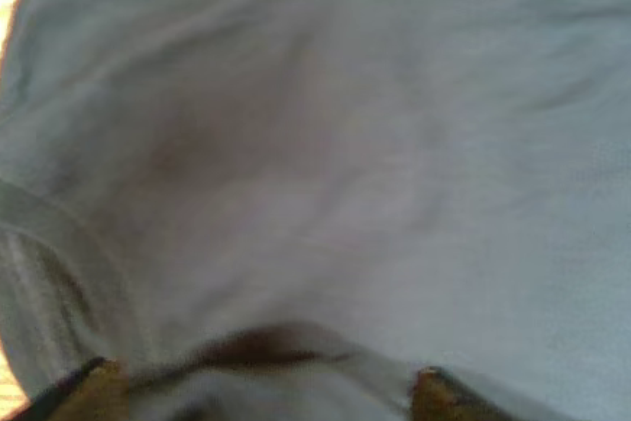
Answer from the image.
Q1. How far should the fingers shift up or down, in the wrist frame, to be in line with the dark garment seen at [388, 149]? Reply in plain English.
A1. Looks like 2.1 cm up.

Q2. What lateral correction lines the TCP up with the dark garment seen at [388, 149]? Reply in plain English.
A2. I'd say 4.3 cm to the right.

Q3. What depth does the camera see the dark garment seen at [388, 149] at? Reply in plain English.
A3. The dark garment seen at [388, 149] sits about 16.7 cm away.

